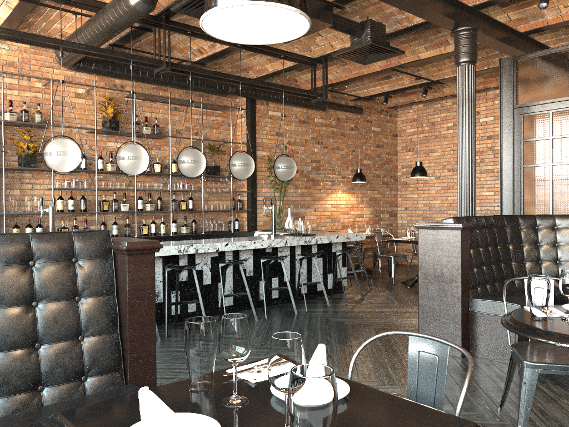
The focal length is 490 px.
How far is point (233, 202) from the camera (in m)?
8.41
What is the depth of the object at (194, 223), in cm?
796.1
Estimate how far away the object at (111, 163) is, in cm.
704.9
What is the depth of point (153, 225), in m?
7.47
